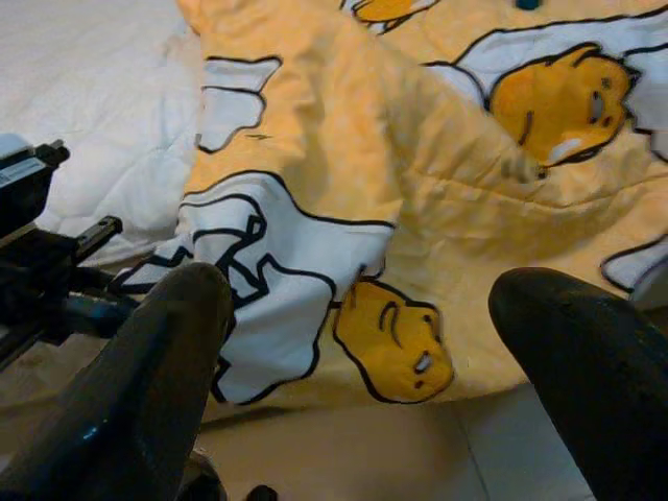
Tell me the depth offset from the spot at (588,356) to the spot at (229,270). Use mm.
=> 189
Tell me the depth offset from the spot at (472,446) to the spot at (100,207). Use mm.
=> -292
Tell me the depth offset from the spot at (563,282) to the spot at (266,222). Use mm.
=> 210
